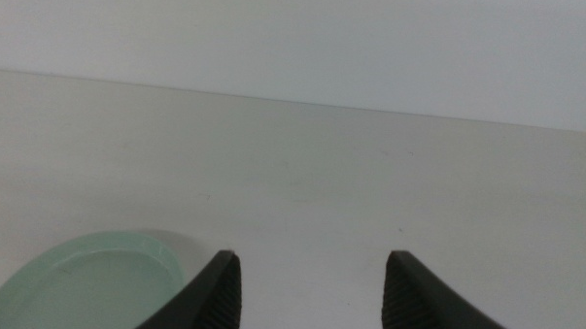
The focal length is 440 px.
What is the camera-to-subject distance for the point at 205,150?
1.902ft

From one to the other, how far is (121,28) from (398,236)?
20.06 inches

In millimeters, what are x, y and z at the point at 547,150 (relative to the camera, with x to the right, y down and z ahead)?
(321, -17, 559)

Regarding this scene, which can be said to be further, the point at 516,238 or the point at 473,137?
the point at 473,137

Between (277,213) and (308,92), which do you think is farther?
(308,92)

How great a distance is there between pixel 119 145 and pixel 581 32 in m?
0.59

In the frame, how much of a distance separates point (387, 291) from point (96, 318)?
1.224 feet

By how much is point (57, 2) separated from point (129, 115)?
21.0 centimetres

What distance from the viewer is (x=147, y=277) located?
438mm

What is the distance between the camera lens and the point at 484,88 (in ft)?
1.91

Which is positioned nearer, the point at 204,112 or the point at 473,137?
the point at 473,137

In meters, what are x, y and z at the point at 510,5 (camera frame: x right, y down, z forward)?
(0.250, -0.183, 0.509)

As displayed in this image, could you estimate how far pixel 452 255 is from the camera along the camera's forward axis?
44.9 centimetres

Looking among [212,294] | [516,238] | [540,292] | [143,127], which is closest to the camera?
[212,294]

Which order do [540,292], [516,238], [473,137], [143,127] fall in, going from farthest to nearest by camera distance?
[143,127], [473,137], [516,238], [540,292]

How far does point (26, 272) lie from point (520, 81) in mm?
604

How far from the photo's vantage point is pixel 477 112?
605mm

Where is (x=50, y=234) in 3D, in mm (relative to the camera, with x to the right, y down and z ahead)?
(-272, 78, 494)

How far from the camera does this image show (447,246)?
457 mm

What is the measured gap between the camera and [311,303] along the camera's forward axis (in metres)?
0.42

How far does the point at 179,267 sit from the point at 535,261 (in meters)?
0.35

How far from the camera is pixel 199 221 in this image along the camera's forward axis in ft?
1.62

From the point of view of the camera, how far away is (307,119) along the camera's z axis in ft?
2.03
